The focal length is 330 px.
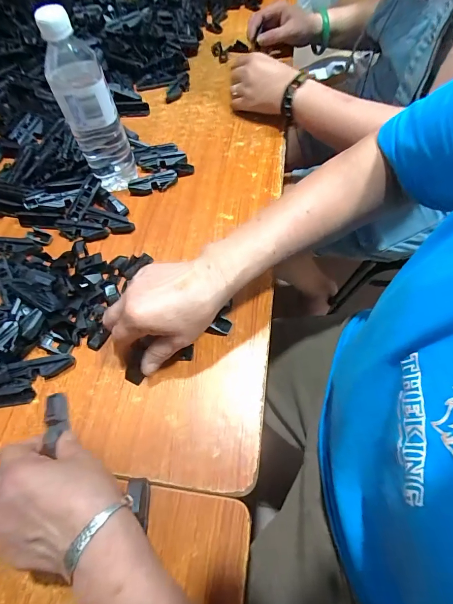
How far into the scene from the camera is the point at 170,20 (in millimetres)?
705

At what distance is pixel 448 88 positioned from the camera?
0.847ft

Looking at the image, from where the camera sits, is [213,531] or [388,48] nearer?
[213,531]

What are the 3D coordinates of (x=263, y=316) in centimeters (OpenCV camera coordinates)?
(4.4, 1.7, 39.2)

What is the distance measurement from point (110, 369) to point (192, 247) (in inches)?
7.42

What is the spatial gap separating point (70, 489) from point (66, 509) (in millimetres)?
13

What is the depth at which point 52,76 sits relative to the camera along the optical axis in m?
0.381

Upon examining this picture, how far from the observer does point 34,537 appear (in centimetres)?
23.5

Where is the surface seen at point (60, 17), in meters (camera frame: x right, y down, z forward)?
(-0.174, -0.298, 0.347)

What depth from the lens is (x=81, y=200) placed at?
18.80 inches

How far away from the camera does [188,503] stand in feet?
0.994

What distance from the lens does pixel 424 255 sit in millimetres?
261

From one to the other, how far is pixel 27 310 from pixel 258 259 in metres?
0.286

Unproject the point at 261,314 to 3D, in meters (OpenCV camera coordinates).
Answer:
(0.041, 0.015, 0.393)

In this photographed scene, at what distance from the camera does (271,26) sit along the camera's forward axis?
2.076 feet

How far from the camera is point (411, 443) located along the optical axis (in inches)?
8.47

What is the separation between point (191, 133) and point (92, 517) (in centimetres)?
56.1

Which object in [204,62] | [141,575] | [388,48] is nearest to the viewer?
[141,575]

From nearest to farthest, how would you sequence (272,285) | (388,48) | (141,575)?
(141,575) < (272,285) < (388,48)

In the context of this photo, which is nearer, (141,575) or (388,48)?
(141,575)

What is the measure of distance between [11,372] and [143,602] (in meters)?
0.260

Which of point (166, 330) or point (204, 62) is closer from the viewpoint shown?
point (166, 330)

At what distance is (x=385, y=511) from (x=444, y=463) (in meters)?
0.081
